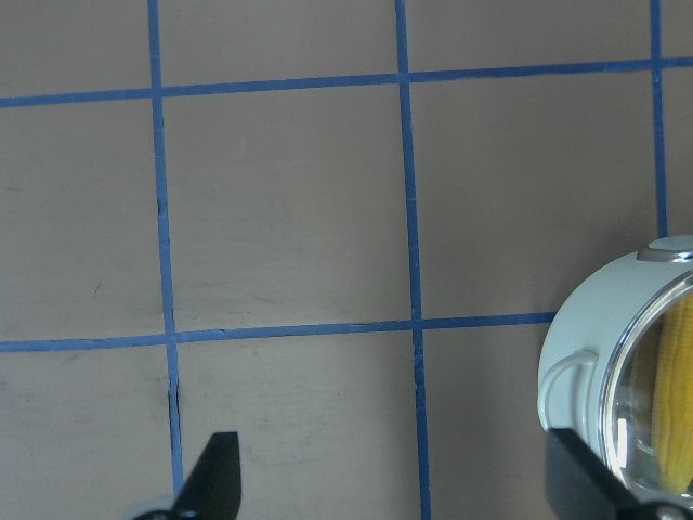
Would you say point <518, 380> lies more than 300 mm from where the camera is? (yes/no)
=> Yes.
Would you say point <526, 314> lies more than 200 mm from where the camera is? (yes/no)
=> Yes.
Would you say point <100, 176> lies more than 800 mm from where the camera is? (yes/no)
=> No.
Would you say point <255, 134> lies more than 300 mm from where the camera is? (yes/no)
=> Yes.
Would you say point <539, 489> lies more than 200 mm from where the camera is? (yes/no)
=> Yes.
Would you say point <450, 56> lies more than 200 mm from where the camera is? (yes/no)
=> Yes.
